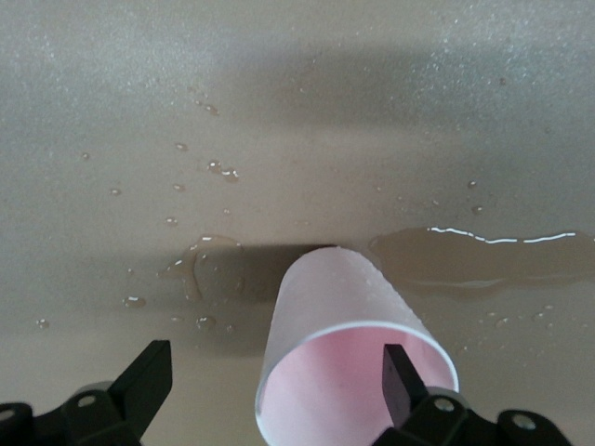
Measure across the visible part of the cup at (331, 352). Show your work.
True span ≈ 6.9 cm
Edge pixels: (255, 400), (407, 306)
Apparent span = √((407 − 255)² + (400 − 306)²) = 179 px
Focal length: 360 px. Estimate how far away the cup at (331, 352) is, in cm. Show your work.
Depth = focal length × true span ÷ apparent span = 360 × 6.9 ÷ 179 = 13.9 cm
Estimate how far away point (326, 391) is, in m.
0.17
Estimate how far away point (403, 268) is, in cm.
21.0
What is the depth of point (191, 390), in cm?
23.8
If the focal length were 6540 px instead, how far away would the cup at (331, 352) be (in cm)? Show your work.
Depth = focal length × true span ÷ apparent span = 6540 × 6.9 ÷ 179 = 252.1 cm
